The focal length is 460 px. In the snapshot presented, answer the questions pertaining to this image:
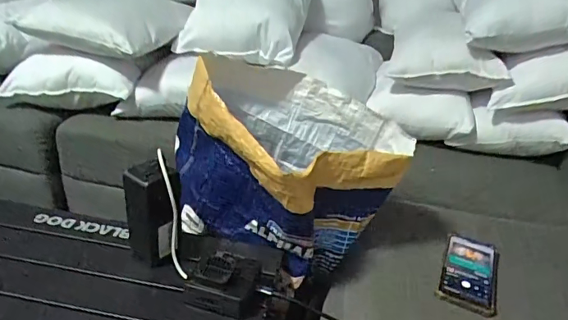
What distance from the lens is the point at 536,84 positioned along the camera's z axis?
1.015m

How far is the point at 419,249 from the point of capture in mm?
760

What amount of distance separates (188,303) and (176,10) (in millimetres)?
962

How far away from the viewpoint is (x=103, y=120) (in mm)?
1107

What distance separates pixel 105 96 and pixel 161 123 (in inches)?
5.57

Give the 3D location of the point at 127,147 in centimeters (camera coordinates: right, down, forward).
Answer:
(-38.5, -3.1, 114.1)

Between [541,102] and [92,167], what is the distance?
104.3 centimetres

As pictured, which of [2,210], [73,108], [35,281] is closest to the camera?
[35,281]

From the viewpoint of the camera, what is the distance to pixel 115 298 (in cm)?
56.4

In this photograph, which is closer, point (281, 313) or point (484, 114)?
point (281, 313)

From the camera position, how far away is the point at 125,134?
113.6cm

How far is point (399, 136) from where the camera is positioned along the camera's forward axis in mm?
729

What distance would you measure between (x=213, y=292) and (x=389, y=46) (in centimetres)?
108.3

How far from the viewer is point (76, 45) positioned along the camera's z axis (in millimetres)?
1026

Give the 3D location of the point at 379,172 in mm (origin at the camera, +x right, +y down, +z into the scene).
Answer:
(137, 18, 663)

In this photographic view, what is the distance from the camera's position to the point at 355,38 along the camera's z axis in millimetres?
1442

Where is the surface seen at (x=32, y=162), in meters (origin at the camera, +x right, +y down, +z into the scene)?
(-0.624, 0.007, 1.149)

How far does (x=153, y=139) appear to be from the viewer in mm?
1159

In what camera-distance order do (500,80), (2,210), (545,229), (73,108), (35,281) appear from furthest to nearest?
(73,108) > (500,80) > (545,229) > (2,210) > (35,281)

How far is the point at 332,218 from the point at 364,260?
0.100 metres

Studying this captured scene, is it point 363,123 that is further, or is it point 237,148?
point 363,123

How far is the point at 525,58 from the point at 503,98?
0.305ft
